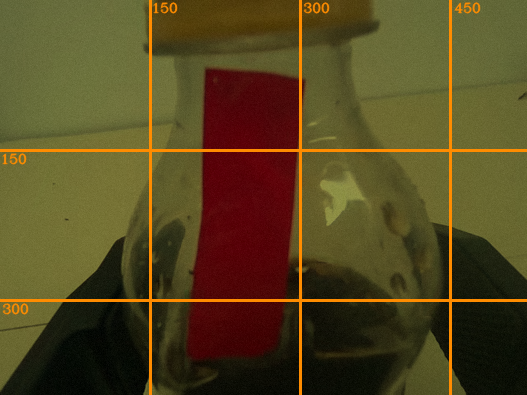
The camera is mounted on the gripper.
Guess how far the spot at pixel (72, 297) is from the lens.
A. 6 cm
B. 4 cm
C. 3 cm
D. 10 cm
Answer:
A
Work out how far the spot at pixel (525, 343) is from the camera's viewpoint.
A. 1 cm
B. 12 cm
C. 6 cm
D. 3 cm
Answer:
C
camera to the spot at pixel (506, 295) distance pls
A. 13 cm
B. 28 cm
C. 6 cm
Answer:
C
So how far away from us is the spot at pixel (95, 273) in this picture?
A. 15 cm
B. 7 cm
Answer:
B
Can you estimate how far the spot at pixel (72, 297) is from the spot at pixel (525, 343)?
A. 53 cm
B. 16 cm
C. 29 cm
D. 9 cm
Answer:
D
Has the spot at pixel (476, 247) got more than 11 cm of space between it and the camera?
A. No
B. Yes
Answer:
A
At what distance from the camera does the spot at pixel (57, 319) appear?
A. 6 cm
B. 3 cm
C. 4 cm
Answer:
A
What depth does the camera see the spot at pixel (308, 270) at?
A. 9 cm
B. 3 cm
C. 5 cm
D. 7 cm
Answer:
D
